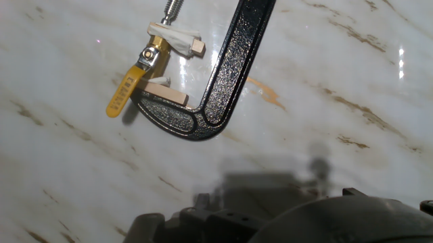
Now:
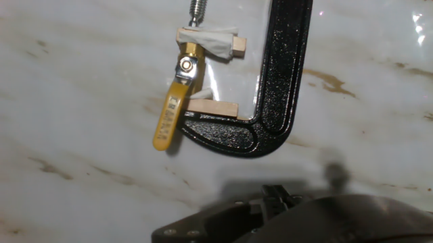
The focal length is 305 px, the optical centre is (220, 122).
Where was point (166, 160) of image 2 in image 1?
[120, 127]
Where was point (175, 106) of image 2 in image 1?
[130, 85]
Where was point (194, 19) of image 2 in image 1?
[167, 17]
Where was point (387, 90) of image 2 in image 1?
[312, 110]
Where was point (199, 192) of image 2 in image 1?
[143, 159]
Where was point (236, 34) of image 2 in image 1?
[199, 38]
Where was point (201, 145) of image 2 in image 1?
[151, 121]
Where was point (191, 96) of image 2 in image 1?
[149, 80]
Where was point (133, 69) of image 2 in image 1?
[110, 47]
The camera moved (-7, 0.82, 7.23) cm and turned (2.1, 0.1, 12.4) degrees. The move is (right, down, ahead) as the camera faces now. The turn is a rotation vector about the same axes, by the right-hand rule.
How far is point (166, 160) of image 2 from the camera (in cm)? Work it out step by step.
In image 1: (120, 127)
Lens distortion: small
Corrected for the turn = (120, 127) rotated by (-2.1, -0.1, -12.4) degrees = (124, 160)
Disparity in x = 124 - 166 = -42 px
Pixels from centre = 124 - 220 = -96 px
Depth = (focal length * move right - pixels from centre * move ahead) / disparity = (305 * (-7) - (-96) * 7.23) / (-42) = (-2135 - (-694.08)) / (-42) = -1440.92 / (-42) = 34.3 cm
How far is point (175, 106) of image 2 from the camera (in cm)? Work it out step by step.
In image 1: (130, 85)
Lens distortion: small
Corrected for the turn = (130, 85) rotated by (-2.1, -0.1, -12.4) degrees = (125, 116)
Disparity in x = 125 - 175 = -50 px
Pixels from centre = 125 - 220 = -95 px
Depth = (focal length * move right - pixels from centre * move ahead) / disparity = (305 * (-7) - (-95) * 7.23) / (-50) = (-2135 - (-686.85)) / (-50) = -1448.15 / (-50) = 29.0 cm
